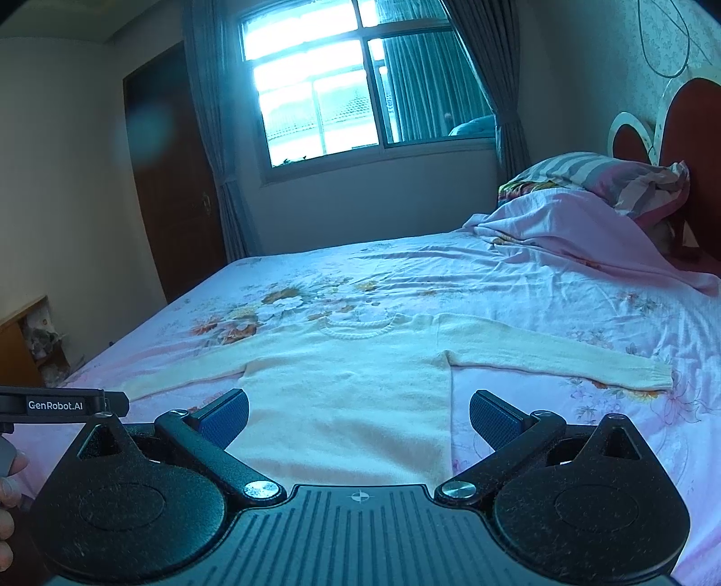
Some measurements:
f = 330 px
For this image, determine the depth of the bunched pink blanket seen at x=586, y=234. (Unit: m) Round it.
about 0.75 metres
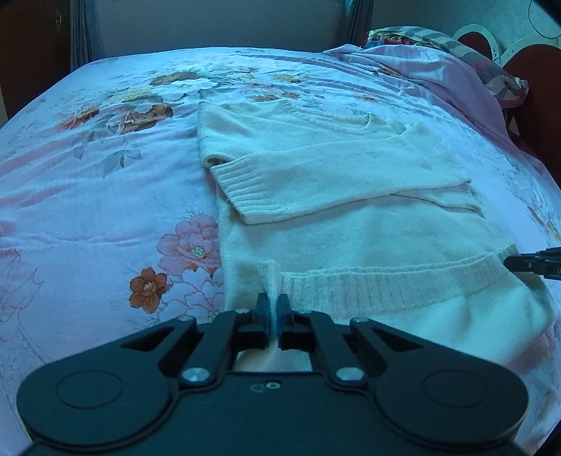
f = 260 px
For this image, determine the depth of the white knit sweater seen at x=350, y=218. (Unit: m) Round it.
about 0.23 metres
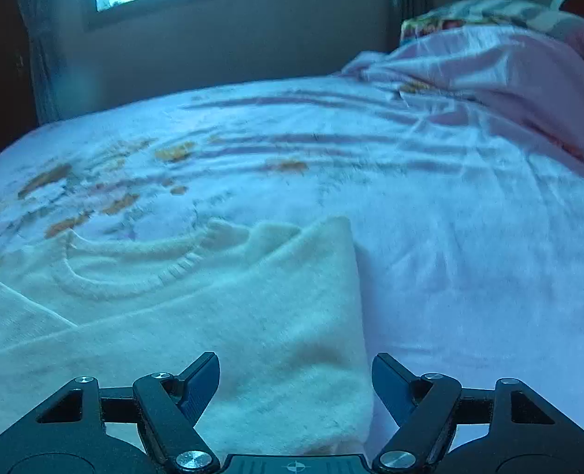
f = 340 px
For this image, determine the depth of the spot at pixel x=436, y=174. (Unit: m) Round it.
about 0.37 metres
